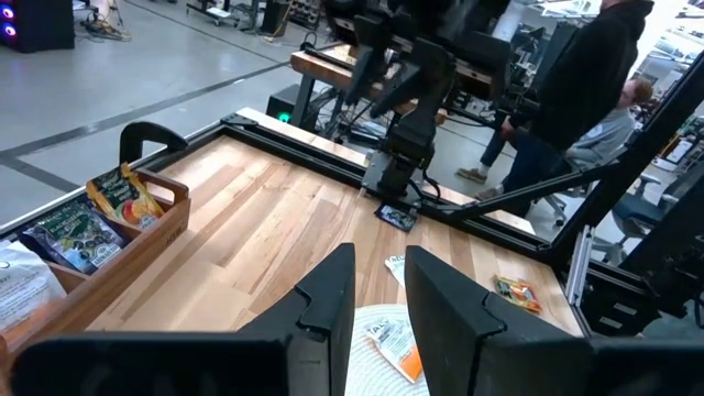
Prompt: How far must the end effector travel sideways and vertically to aim directly at the wooden tray at [94, 290] (centimetres)? Format: JSON Use signs: + is left and up.
Response: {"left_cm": 24, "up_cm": -13}

Prompt: How far must the jaws travel forward to reach the level of the wooden tray at [94, 290] (centimetres)? Format: JSON
Response: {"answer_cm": 17}

